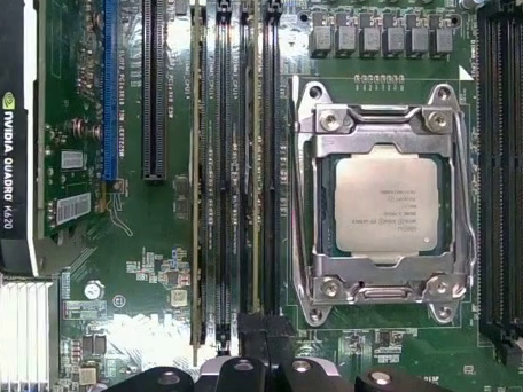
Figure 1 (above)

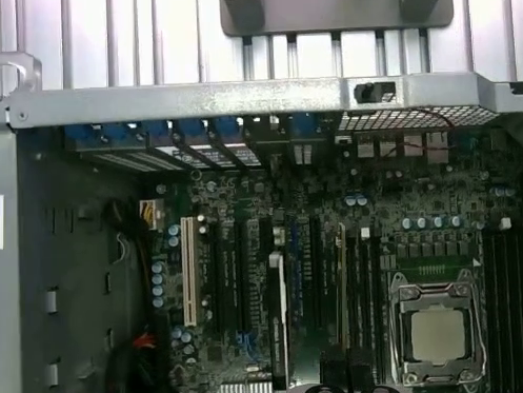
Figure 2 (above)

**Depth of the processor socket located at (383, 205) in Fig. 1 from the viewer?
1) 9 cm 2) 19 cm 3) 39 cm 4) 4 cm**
2

